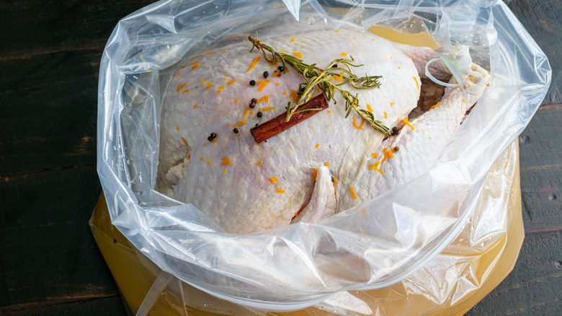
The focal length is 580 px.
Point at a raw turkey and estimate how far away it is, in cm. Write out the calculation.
Pixel: (310, 146)
Edges: (160, 154), (480, 94)
Span in pixels = sqrt((480 - 160)^2 + (154 - 94)^2) = 326 px
True span: about 34.5 cm
Depth = focal length * true span / span in pixels = 580 * 34.5 / 326 = 61.4 cm
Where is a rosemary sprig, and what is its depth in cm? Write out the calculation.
Pixel: (326, 83)
Edges: (248, 38), (389, 130)
Span in pixels = sqrt((389 - 248)^2 + (130 - 38)^2) = 168 px
True span: about 17.7 cm
Depth = focal length * true span / span in pixels = 580 * 17.7 / 168 = 61.1 cm
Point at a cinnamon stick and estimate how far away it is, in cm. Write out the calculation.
Pixel: (293, 120)
Edges: (253, 137), (327, 100)
Span in pixels = sqrt((327 - 253)^2 + (137 - 100)^2) = 83 px
True span: about 8.4 cm
Depth = focal length * true span / span in pixels = 580 * 8.4 / 83 = 58.7 cm
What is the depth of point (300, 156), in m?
0.608
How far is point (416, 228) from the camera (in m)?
0.594
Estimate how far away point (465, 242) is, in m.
0.699
